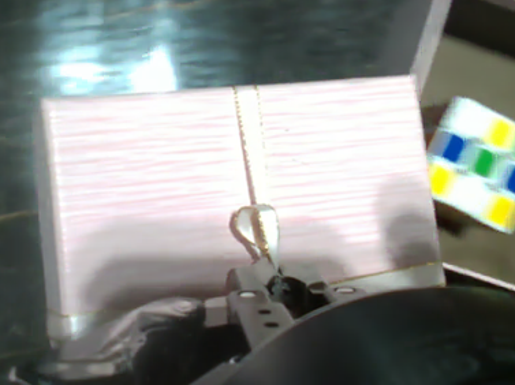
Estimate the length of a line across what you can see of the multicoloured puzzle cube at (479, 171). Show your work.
Real size: about 5.5 cm
Edges: (460, 210), (507, 117)
Size in pixels = sqrt((507 - 460)^2 + (210 - 117)^2) = 104 px
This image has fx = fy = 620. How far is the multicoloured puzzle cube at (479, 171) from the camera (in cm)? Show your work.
Depth = focal length * real size / size in pixels = 620 * 5.5 / 104 = 32.8 cm
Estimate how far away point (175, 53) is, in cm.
37.8
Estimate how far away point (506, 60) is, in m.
0.39
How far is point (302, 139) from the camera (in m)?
0.19
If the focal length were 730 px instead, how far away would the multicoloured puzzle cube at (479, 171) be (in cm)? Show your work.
Depth = focal length * real size / size in pixels = 730 * 5.5 / 104 = 38.6 cm
